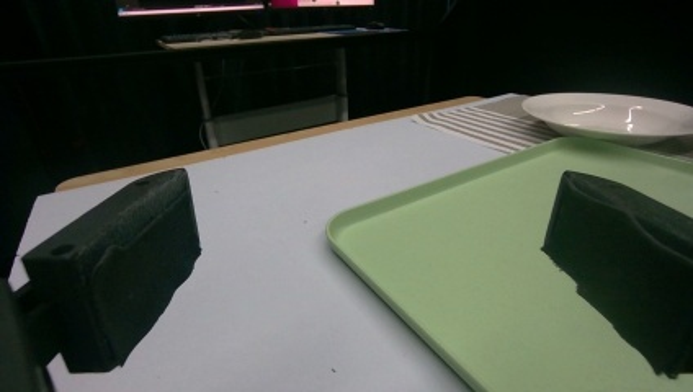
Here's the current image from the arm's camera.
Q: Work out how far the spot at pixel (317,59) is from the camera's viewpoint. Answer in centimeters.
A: 179.2 centimeters
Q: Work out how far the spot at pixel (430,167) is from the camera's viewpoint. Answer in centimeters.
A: 41.8 centimeters
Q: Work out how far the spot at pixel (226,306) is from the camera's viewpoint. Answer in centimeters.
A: 23.1 centimeters
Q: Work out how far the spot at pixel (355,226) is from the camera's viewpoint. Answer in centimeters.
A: 30.6 centimeters
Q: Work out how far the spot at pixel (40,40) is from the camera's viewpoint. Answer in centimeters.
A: 131.9 centimeters
